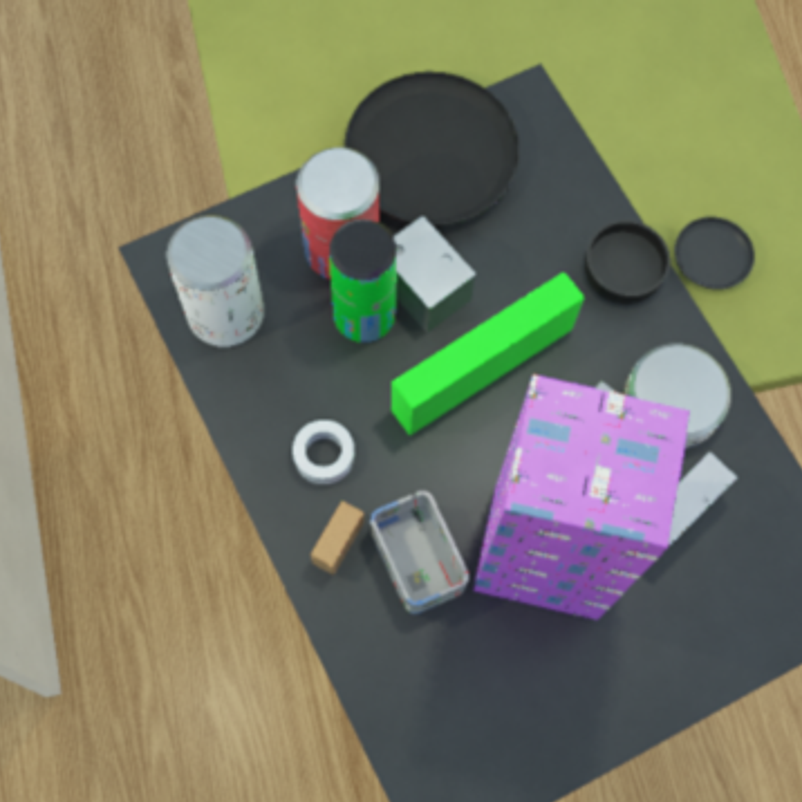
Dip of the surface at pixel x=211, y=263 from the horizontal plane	0°
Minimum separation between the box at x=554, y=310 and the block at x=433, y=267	0.04m
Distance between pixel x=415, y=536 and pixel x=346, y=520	0.06m
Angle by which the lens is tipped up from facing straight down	20°
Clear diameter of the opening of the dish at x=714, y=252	0.07m
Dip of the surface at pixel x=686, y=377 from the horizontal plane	0°
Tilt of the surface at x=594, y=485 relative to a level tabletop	0°
